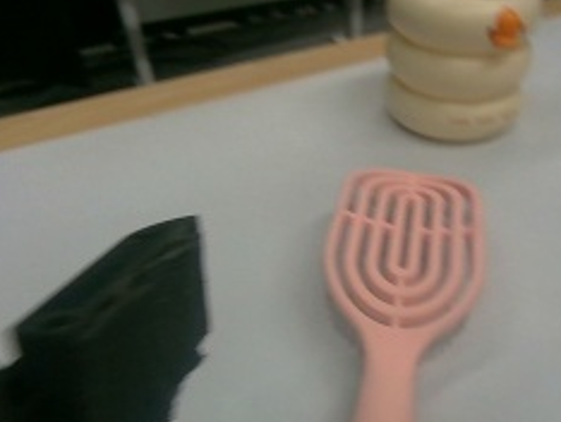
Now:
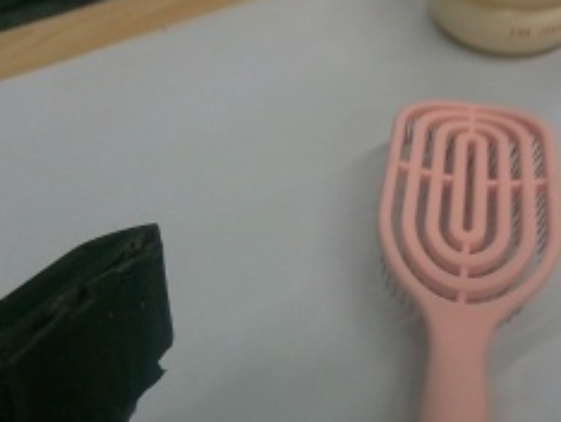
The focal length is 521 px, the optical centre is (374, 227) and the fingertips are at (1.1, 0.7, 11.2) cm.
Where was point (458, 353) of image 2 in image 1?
[390, 369]
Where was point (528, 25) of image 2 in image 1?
[467, 115]
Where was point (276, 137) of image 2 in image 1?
[243, 202]
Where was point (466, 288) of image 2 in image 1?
[399, 315]
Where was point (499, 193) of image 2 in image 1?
[433, 238]
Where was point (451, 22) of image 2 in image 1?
[403, 114]
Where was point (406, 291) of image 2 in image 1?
[347, 319]
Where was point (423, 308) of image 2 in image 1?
[360, 332]
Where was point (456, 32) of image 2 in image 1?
[407, 122]
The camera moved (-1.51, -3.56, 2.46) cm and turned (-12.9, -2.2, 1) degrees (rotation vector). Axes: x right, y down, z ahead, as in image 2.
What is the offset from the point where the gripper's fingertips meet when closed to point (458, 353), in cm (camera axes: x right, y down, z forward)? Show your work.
Same point in image 1: (390, 369)
Lens distortion: small
Without the rotation = (390, 369) rotated by (12.9, 2.2, -1) degrees = (411, 248)
Disparity in y = 248 - 353 = -105 px
Pixels from centre = 248 - 227 = 21 px
Depth = (focal length · move down - pixels from centre · move ahead) / disparity = (521 · (-3.56) - 21 · 2.46) / (-105) = (-1854.76 - 51.66) / (-105) = -1906.42 / (-105) = 18.2 cm
Right of the camera = (x - centre x) · depth / focal length = (458 - 374) · 18.2 / 521 = 2.9 cm
Down from the camera = (y - centre y) · depth / focal length = (353 - 227) · 18.2 / 521 = 4.4 cm
From the fingertips = (right, down, depth) - fingertips = (2.9, 4.4, 18.2) - (1.1, 0.7, 11.2) = (1.8, 3.7, 7.0) cm
Is that point where the fingertips would close? no
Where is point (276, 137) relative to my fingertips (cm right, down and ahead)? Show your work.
Same point in image 1: (243, 202)
Lens distortion: small
Without the rotation = (243, 202) rotated by (12.9, 2.2, -1) degrees = (258, 84)
Disparity in y = 84 - 137 = -53 px
Pixels from centre = 84 - 227 = -143 px
Depth = (focal length · move down - pixels from centre · move ahead) / disparity = (521 · (-3.56) - (-143) · 2.46) / (-53) = (-1854.76 - (-351.78)) / (-53) = -1502.98 / (-53) = 28.4 cm
Right of the camera = (x - centre x) · depth / focal length = (276 - 374) · 28.4 / 521 = -5.3 cm
Down from the camera = (y - centre y) · depth / focal length = (137 - 227) · 28.4 / 521 = -4.9 cm
From the fingertips = (right, down, depth) - fingertips = (-5.3, -4.9, 28.4) - (1.1, 0.7, 11.2) = (-6.4, -5.6, 17.2) cm
Is that point where the fingertips would close? no
